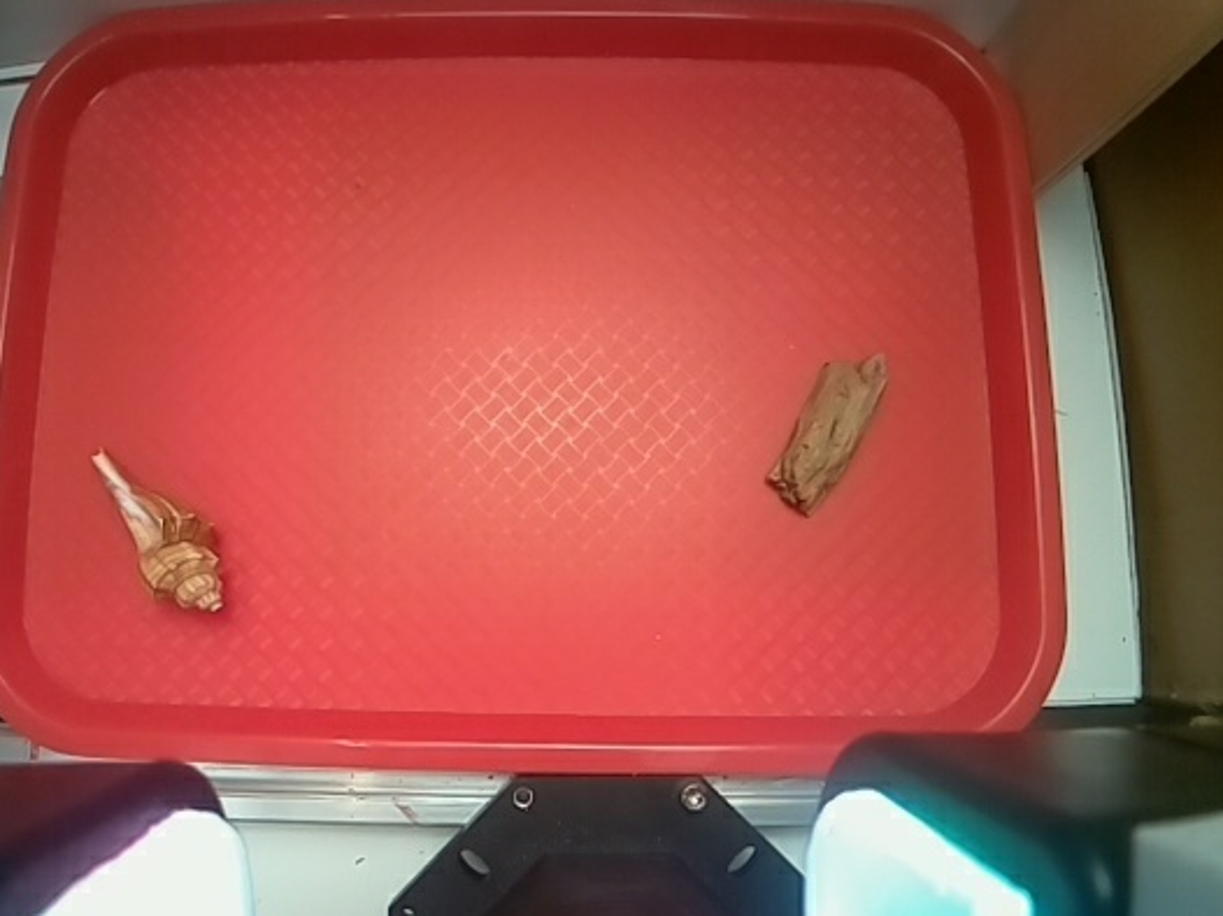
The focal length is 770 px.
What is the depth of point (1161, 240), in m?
0.271
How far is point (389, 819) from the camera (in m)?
0.286
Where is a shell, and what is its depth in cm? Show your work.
Location: (161, 538)
Edges: (134, 541), (196, 515)
Size in pixels = sqrt((196 - 134)^2 + (541 - 515)^2) = 67 px
Real size ≈ 2.5 cm
Distance = focal length * real size / size in pixels = 770 * 2.5 / 67 = 28.7 cm
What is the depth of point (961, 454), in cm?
28.9
